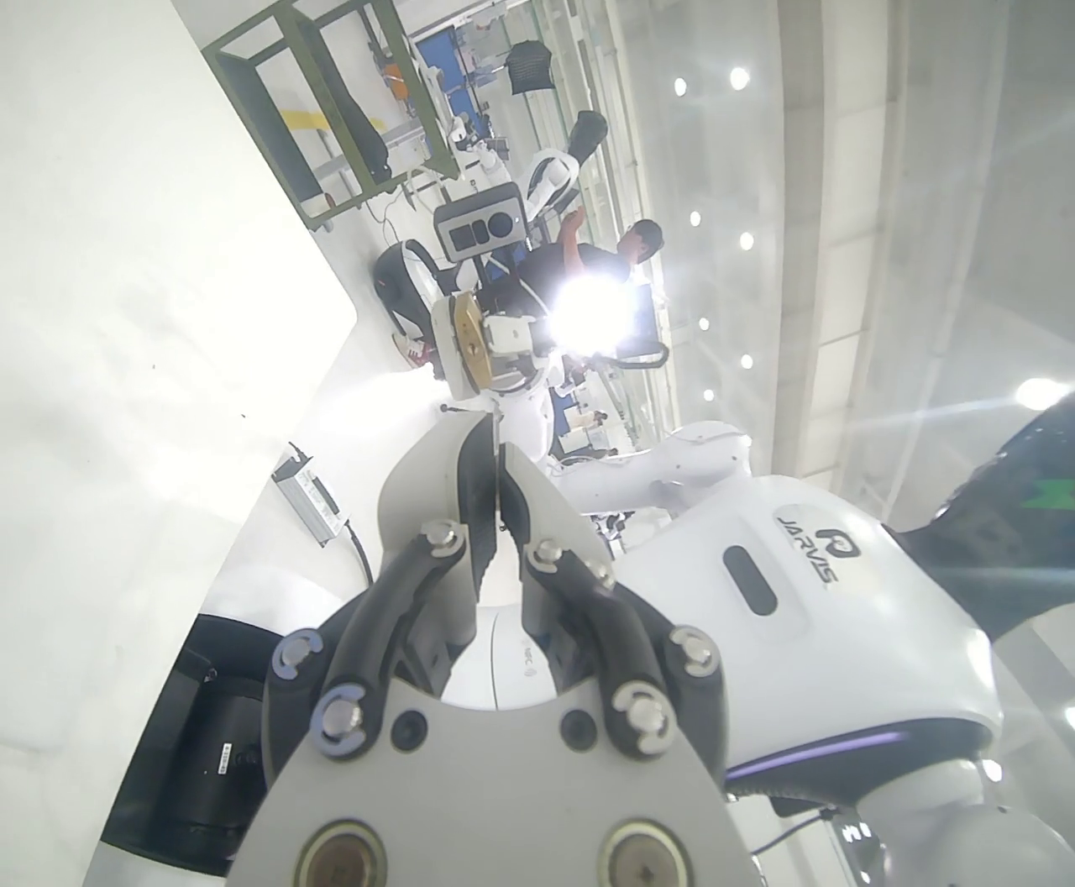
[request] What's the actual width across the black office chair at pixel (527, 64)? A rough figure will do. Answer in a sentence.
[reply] I'd put it at 42 centimeters.
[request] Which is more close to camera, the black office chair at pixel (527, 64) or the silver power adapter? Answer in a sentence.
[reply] The silver power adapter is nearer the lens.
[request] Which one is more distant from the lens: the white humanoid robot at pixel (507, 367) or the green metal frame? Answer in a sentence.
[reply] The green metal frame is deeper.
